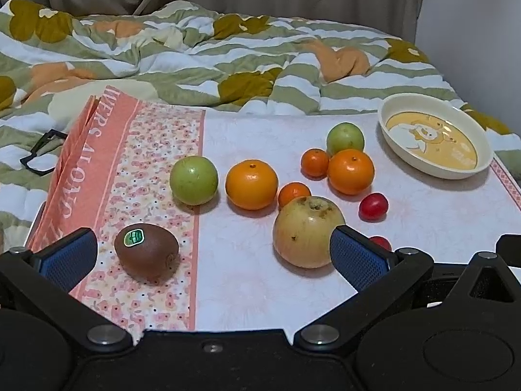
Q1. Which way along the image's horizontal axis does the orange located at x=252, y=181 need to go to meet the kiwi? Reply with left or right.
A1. left

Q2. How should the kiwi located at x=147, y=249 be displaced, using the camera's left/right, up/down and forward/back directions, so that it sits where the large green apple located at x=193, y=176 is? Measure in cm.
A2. right 3.9; up 6.2; forward 6.9

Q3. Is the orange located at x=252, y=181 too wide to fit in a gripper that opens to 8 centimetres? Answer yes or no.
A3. No.

